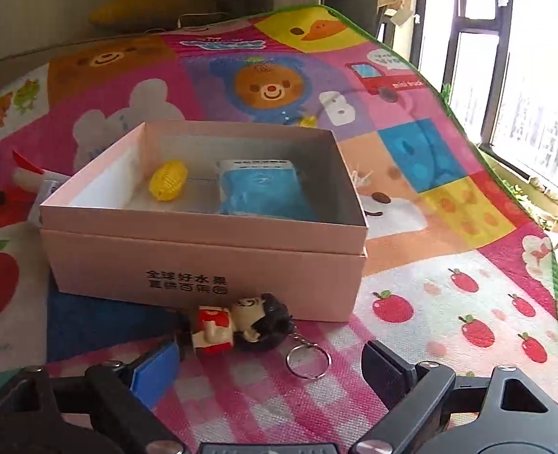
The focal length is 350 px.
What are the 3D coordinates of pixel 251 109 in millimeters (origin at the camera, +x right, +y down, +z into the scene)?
(-32, -143, 412)

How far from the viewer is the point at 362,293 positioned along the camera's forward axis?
9.40 inches

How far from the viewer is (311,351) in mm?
190

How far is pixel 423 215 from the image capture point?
36.5 cm

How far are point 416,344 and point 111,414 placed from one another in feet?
0.608

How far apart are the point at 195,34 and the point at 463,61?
110.64 inches

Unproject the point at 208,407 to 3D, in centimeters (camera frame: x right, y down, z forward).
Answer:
(-3.4, 8.7, 15.3)

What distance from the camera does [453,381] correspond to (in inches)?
3.14

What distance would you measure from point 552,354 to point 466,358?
9.8 centimetres

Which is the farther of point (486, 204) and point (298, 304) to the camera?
point (486, 204)

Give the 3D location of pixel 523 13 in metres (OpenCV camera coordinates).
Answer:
(1.704, -1.548, 1.695)

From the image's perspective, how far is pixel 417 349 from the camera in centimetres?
19.4

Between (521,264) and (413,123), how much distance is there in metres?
0.233

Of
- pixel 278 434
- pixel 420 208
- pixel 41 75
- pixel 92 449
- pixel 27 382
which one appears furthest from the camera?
pixel 41 75

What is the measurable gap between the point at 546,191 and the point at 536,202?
0.135 m

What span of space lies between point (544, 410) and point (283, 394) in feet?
0.420

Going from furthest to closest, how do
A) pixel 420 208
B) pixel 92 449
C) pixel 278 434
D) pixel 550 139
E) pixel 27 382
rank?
1. pixel 550 139
2. pixel 420 208
3. pixel 278 434
4. pixel 27 382
5. pixel 92 449

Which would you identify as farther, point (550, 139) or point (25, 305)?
point (550, 139)

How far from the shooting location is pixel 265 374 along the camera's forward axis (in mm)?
174

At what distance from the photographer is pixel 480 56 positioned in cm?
228.7

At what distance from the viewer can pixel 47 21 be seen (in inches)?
37.57

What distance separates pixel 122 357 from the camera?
0.174 m

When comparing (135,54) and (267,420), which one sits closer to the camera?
(267,420)
